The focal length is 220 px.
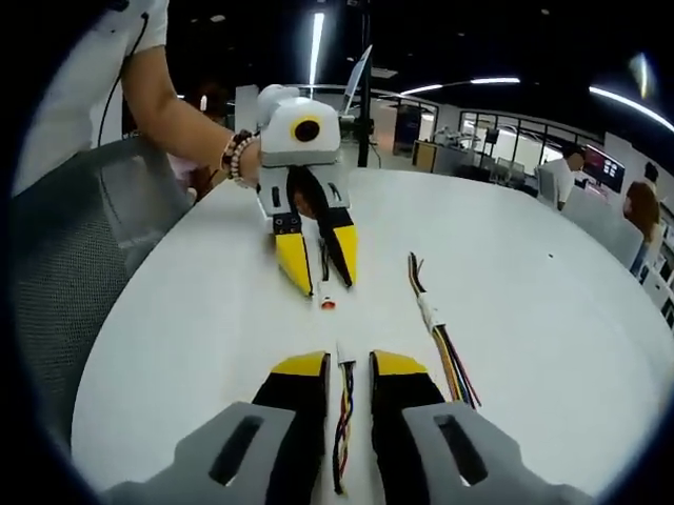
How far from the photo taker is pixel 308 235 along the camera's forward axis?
0.826 feet

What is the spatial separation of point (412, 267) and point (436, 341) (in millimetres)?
84

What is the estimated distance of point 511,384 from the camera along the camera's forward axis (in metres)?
0.100

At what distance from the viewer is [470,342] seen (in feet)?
0.441

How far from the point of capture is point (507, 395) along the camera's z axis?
9.4cm

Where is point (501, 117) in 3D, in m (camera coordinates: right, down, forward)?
(4.035, -3.596, 3.826)

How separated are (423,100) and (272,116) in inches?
258.64

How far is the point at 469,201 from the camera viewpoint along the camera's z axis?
43.9 centimetres

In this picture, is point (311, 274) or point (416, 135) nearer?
point (311, 274)

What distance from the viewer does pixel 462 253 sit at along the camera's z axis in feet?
0.789

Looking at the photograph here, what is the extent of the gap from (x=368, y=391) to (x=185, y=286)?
0.566 ft

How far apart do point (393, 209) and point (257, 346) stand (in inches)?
11.11

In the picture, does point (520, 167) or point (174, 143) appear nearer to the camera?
point (174, 143)

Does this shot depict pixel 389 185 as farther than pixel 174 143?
Yes

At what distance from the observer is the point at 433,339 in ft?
0.455

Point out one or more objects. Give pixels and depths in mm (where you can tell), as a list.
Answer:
- grey mesh chair (74,242)
- white connector (430,312): 152 mm

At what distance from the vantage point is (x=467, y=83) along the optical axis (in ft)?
11.027

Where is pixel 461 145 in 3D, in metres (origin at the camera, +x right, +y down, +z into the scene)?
(2.790, -2.659, 4.345)
